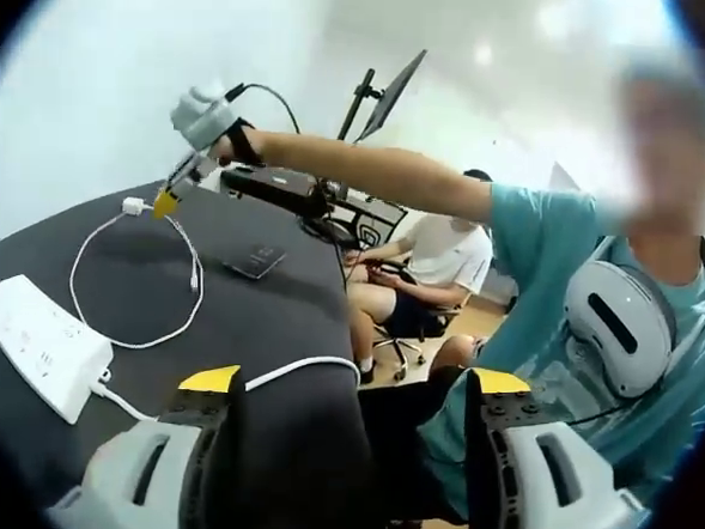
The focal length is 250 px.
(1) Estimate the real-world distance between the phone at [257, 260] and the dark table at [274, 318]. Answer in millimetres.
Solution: 181 millimetres
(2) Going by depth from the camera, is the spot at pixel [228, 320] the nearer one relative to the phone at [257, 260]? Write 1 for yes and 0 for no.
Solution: 1
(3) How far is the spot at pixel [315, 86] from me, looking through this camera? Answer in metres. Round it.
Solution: 1.97 metres
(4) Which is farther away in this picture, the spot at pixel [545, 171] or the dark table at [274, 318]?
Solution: the spot at pixel [545, 171]
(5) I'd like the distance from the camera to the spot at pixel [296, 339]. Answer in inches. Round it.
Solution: 13 inches
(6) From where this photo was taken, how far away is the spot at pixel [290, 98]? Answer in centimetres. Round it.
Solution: 178 centimetres
